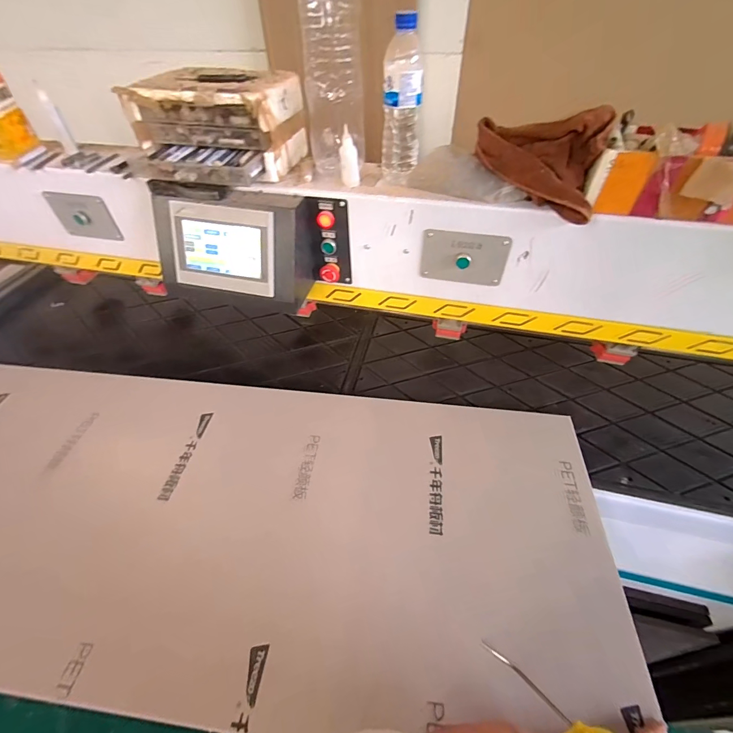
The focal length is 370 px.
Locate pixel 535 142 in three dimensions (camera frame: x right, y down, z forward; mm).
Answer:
(266, -352, 575)

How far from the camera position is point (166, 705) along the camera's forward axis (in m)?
0.54

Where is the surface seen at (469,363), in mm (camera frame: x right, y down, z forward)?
(283, -7, 1011)

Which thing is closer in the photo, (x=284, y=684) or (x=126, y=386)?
(x=284, y=684)

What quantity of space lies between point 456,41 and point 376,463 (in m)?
1.56

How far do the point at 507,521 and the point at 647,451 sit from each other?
389mm

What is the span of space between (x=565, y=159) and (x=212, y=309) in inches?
40.77

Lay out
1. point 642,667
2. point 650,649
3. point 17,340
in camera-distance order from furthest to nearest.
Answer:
1. point 17,340
2. point 650,649
3. point 642,667

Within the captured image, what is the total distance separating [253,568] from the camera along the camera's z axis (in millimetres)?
665

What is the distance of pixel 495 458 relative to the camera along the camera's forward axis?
79.9 cm

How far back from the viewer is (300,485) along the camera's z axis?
0.76 meters

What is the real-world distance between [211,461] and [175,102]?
0.68m

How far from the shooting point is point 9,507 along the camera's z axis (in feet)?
2.31

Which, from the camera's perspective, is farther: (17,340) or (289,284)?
(17,340)

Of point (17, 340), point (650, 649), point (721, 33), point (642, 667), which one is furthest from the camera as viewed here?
point (17, 340)

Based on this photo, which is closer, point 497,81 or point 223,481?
point 223,481

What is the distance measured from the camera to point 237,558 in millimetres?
673

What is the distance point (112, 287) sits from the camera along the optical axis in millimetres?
1284

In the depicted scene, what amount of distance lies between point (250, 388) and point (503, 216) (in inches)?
27.68

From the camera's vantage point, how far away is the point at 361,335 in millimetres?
1094

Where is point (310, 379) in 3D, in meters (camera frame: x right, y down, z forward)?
(-0.151, 0.034, 0.982)

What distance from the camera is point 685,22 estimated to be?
2.657 feet

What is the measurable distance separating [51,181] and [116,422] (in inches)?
20.98
